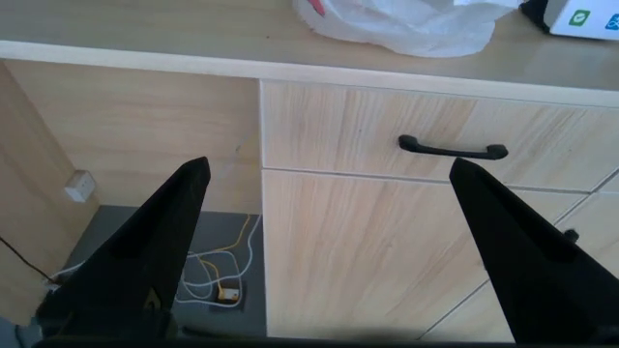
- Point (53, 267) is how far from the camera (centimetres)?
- 108.1 cm.
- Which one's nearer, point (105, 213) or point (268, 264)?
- Point (268, 264).
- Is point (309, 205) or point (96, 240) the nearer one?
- Point (309, 205).
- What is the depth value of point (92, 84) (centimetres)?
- 83.7 cm.
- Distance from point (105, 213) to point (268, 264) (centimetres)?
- 98.5 cm.
